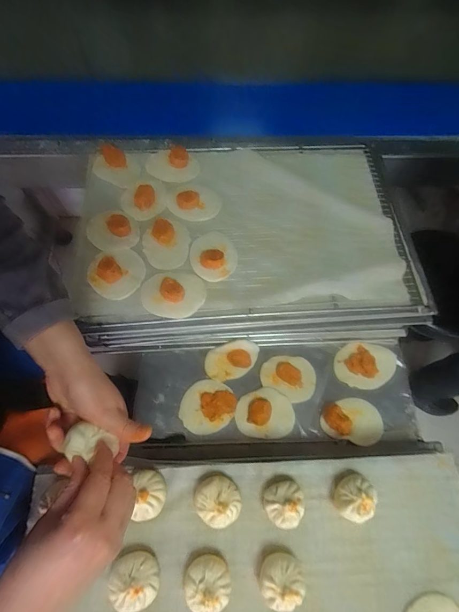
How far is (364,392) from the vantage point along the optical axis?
600mm

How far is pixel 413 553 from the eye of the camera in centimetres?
43.0

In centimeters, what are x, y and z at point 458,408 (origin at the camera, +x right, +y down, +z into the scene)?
(94.0, 42.0, 133.8)

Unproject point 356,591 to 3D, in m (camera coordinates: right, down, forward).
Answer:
(0.162, 0.365, 0.417)

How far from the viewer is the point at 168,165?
687 mm

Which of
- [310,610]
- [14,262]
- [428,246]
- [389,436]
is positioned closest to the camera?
[14,262]

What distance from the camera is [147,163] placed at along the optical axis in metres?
0.697

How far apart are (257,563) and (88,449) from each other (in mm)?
281

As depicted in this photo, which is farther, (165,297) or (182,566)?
(165,297)

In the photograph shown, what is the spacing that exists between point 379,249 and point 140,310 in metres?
0.449

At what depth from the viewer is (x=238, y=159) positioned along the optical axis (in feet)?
2.331

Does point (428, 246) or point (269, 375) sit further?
point (428, 246)

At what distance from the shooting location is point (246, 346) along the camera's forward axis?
600 mm

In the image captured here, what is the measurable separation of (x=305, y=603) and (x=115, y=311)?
0.487 metres

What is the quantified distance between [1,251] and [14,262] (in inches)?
0.67

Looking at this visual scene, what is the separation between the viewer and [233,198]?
658mm

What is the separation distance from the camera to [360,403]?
1.940 ft

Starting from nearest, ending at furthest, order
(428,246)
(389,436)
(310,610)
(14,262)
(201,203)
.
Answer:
(14,262) → (310,610) → (389,436) → (201,203) → (428,246)

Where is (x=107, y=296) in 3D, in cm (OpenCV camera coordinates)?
(-21.1, -1.6, 56.4)

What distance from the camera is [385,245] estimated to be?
61.8 centimetres

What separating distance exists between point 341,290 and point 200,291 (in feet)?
0.815

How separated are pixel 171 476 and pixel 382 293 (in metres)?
0.456

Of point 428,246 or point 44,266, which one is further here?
point 428,246
